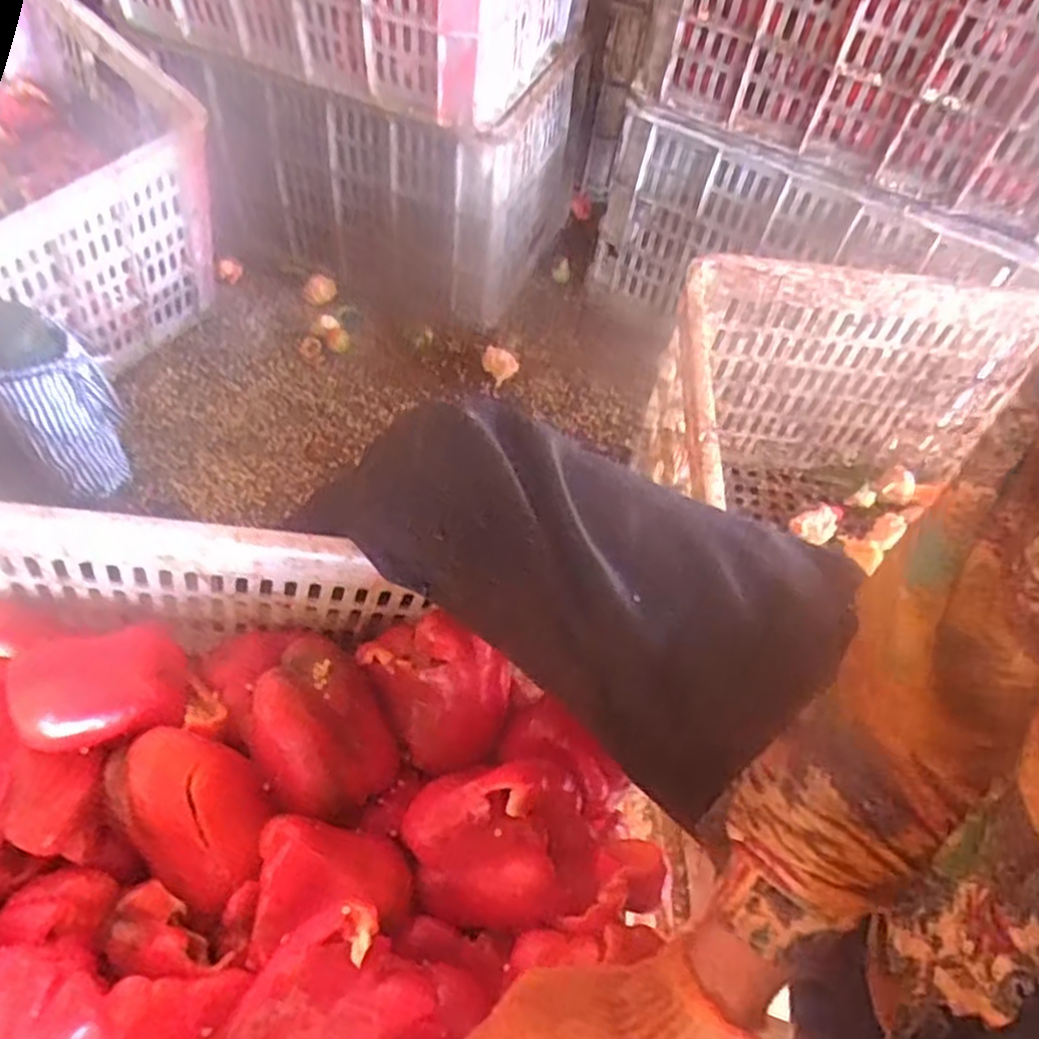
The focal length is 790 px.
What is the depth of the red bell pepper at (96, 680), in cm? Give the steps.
Opposite edges: (6, 704), (189, 674)
Physical size ≈ 12.1 cm
Size in the image = √((189 - 6)² + (704 - 674)²) = 185 px
Depth = focal length · physical size / size in the image = 790 · 12.1 / 185 = 51.7 cm
